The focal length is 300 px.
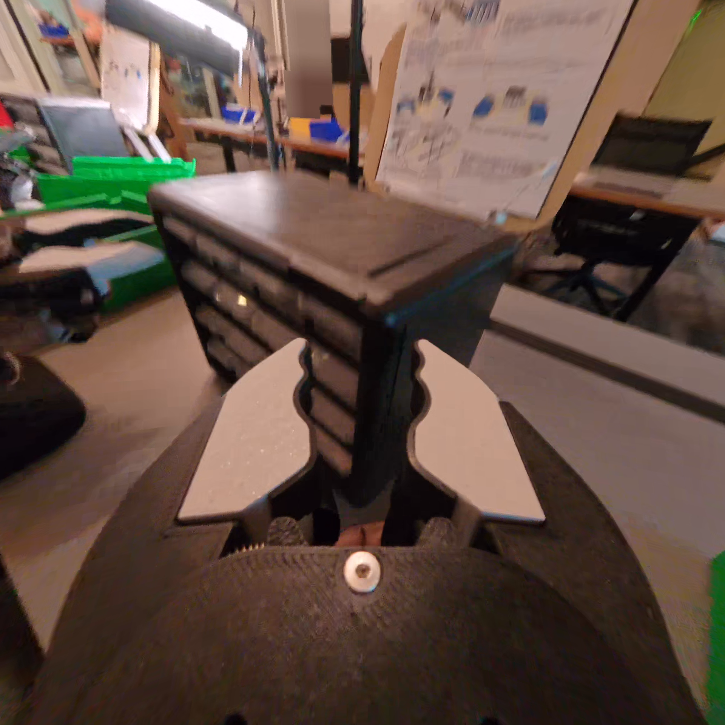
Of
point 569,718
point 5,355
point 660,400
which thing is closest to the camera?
point 569,718

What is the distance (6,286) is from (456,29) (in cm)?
59.4

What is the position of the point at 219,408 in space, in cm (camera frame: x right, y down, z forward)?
(-4.2, 1.3, 8.8)

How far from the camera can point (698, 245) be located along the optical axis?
3.15m

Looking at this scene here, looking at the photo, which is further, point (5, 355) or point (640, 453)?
point (640, 453)

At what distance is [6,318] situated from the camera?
245mm

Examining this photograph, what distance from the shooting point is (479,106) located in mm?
431

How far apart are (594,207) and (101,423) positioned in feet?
6.07

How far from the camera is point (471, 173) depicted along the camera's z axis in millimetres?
460

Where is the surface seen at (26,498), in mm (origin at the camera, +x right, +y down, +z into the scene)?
(-293, 119, 266)

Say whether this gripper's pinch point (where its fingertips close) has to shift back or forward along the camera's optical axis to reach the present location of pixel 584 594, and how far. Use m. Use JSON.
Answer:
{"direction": "back", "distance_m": 0.094}

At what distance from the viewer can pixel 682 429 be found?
37.5cm

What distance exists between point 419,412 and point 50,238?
34.7 centimetres

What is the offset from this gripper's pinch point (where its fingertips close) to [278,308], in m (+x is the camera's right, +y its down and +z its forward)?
(-0.058, -0.029, 0.066)

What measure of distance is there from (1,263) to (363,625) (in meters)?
0.35

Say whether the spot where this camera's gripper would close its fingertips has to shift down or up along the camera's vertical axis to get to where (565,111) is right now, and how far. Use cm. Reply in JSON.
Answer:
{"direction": "up", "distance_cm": 30.8}

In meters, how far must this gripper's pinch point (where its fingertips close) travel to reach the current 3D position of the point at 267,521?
0.09

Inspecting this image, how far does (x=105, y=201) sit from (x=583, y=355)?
0.88m

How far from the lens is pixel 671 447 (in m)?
0.35

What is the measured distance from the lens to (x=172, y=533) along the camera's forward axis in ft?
0.19

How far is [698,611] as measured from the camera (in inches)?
9.30

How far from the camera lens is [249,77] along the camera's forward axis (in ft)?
7.68

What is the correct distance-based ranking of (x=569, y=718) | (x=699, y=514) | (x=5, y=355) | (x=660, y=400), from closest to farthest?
1. (x=569, y=718)
2. (x=5, y=355)
3. (x=699, y=514)
4. (x=660, y=400)

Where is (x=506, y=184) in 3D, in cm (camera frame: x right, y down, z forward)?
(20.8, -25.8, 44.0)

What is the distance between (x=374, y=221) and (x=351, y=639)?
0.23 metres

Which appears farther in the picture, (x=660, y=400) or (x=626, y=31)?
(x=660, y=400)

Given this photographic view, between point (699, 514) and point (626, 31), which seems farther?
point (626, 31)
